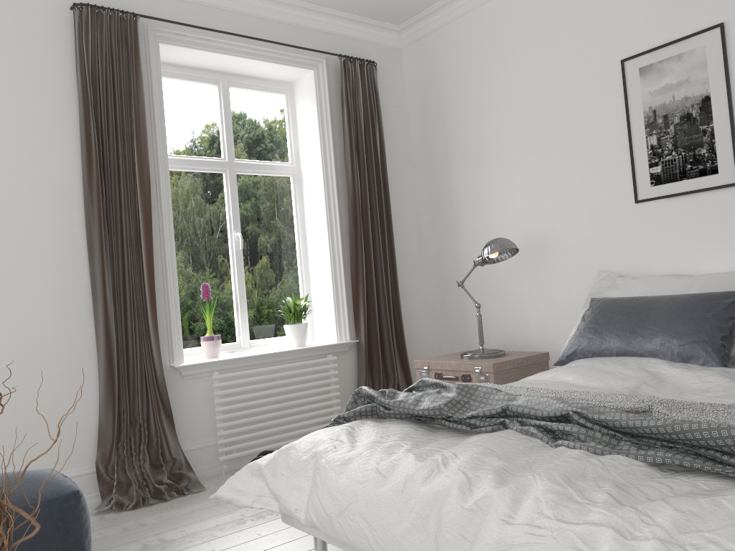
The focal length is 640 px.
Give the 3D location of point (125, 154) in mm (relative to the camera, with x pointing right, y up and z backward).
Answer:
(-1348, 675, -3552)

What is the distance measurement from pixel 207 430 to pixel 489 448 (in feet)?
8.03

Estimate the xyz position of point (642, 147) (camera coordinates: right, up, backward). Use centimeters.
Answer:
(151, 70, -350)

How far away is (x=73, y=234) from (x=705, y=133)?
11.0ft

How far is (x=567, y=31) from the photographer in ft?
12.6

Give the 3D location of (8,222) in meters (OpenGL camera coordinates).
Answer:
(-1.83, 0.27, -3.24)

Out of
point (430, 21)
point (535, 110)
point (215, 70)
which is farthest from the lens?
point (430, 21)

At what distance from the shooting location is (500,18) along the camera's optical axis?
13.9ft

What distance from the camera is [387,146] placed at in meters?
4.85

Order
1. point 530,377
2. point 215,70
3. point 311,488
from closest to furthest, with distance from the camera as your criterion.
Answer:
point 311,488 → point 530,377 → point 215,70

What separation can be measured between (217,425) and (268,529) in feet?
3.46

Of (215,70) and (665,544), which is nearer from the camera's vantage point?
(665,544)

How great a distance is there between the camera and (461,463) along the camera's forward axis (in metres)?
1.69

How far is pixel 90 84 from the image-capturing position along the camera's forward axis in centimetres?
345

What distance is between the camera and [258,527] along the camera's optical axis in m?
2.83

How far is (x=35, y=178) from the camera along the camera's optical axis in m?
3.33

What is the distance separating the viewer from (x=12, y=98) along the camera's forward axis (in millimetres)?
3292

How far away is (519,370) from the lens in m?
3.64

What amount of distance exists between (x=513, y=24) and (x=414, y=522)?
3.50 metres

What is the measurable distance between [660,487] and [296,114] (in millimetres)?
3893

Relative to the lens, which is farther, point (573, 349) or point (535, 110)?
point (535, 110)

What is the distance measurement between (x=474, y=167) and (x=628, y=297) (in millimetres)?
1666
